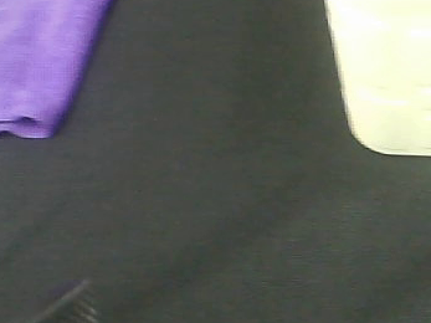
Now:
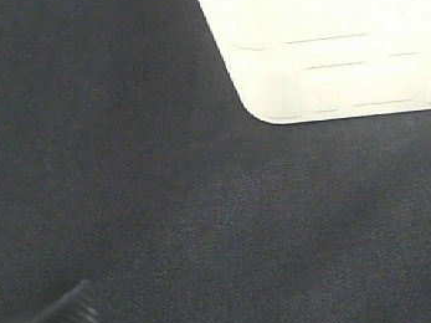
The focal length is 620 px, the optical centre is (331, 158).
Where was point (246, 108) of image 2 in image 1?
[355, 135]
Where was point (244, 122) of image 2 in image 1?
[352, 147]
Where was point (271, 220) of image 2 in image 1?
[370, 244]
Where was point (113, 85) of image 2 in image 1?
[237, 96]
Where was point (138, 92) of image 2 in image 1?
[259, 106]
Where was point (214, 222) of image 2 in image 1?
[317, 238]
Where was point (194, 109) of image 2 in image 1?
[308, 129]
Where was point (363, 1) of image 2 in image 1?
out of view
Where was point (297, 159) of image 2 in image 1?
[399, 189]
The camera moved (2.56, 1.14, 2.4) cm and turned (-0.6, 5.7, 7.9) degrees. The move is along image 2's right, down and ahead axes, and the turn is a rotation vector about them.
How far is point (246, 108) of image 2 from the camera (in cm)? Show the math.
Match in image 1: (355, 135)
Lens distortion: small
Without the rotation = (355, 135) rotated by (0.6, -5.7, -7.9) degrees = (290, 130)
Parallax in x = 290 - 246 = 44 px
Pixels from centre = 290 - 331 = -41 px
Depth = (focal length · move right - pixels from centre · move ahead) / parallax = (620 · 2.56 - (-41) · 2.4) / 44 = (1587.2 - (-98.4)) / 44 = 1685.6 / 44 = 38.3 cm
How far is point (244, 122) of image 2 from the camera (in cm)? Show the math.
Match in image 1: (352, 147)
Lens distortion: small
Without the rotation = (352, 147) rotated by (0.6, -5.7, -7.9) degrees = (288, 142)
Parallax in x = 288 - 244 = 44 px
Pixels from centre = 288 - 331 = -43 px
Depth = (focal length · move right - pixels from centre · move ahead) / parallax = (620 · 2.56 - (-43) · 2.4) / 44 = (1587.2 - (-103.2)) / 44 = 1690.4 / 44 = 38.4 cm
